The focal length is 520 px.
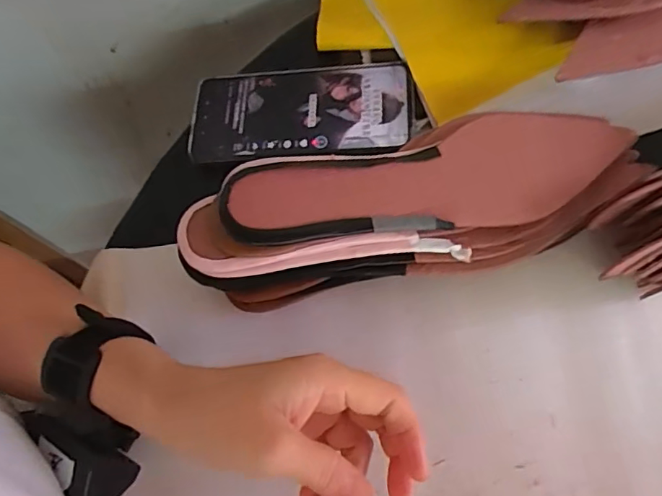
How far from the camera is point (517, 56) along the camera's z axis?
36.9cm

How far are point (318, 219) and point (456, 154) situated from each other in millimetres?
95

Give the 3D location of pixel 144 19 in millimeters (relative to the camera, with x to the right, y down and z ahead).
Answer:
(-178, -218, 500)

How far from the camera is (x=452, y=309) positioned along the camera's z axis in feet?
1.037

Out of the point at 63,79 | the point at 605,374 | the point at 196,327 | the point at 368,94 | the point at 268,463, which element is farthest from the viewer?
the point at 63,79

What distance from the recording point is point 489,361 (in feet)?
1.016

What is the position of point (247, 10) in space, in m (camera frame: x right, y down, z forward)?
(-0.080, -0.229, 0.503)

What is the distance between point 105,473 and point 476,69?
1.149 ft

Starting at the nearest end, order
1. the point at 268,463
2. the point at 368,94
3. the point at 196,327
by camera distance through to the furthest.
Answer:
1. the point at 268,463
2. the point at 196,327
3. the point at 368,94

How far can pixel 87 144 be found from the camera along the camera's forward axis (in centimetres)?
63.2

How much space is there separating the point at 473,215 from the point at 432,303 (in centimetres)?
6.0

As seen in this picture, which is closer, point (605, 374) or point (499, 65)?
point (605, 374)

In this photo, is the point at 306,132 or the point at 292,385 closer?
the point at 292,385

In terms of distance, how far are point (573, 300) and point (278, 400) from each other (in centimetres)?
18.9

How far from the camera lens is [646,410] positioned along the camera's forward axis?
0.294 m

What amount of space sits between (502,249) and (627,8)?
0.190 metres

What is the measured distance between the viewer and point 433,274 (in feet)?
1.035

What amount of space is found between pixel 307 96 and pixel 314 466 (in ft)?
0.858

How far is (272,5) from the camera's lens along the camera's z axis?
1.642 feet

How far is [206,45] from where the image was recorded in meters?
0.536

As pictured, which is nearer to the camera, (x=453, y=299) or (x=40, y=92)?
(x=453, y=299)

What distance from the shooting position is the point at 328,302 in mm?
325

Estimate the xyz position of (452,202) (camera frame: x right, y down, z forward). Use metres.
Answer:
(0.068, -0.025, 0.295)
